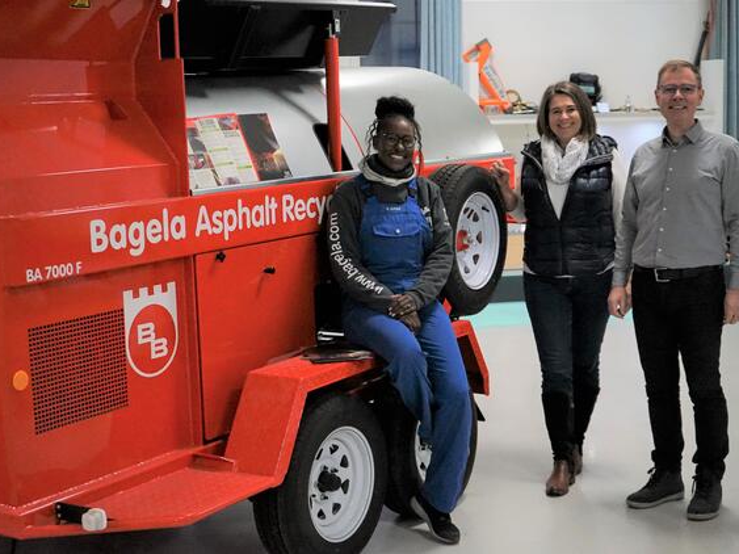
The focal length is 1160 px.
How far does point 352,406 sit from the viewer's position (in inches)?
153

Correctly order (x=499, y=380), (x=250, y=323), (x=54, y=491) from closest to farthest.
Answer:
(x=54, y=491), (x=250, y=323), (x=499, y=380)

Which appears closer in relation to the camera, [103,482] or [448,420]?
[103,482]

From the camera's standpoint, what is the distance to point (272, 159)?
13.1 feet

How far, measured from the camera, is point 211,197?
3.60 metres

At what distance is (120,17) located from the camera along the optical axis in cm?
346

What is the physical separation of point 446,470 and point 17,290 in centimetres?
166

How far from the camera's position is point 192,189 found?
359cm

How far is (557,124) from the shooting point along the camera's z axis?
451cm

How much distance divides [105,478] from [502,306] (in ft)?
19.0

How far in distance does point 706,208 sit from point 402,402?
1.29 metres

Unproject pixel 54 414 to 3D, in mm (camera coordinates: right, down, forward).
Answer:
(-873, 380, 3214)

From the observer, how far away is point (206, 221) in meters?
3.59

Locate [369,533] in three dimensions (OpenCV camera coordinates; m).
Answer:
(0.00, 0.89, 4.00)

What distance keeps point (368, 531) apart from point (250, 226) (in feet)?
3.70

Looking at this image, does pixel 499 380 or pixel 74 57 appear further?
pixel 499 380

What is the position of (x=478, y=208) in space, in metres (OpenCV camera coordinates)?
(0.44, -0.28, 4.66)

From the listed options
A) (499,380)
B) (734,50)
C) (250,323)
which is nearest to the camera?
(250,323)

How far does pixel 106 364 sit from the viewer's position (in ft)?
11.0

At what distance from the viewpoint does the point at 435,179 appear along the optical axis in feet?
14.8

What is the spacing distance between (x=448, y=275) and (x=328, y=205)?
0.49 m

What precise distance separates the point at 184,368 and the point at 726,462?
8.35ft

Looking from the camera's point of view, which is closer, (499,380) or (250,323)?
(250,323)
